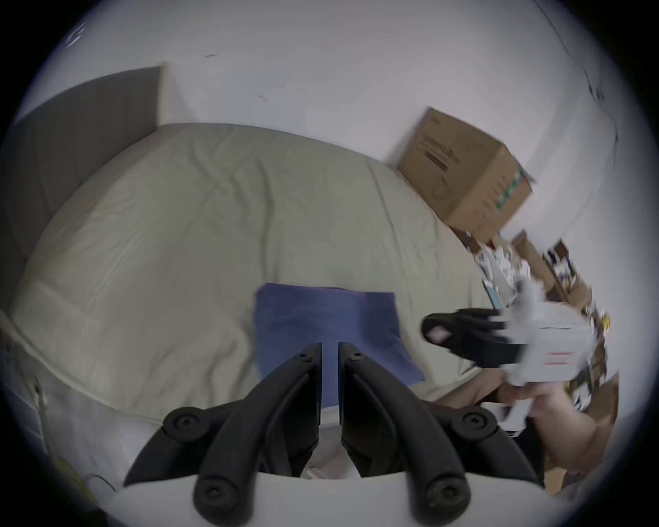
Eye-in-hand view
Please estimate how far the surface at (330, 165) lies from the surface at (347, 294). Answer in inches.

approx. 23.9 inches

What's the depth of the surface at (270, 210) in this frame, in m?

approx. 0.418 meters

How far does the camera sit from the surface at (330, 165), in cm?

approx. 73.6 centimeters

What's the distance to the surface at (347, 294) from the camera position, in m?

approx. 0.340 meters

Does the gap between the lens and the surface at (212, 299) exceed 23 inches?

no

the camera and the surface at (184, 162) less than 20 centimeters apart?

no

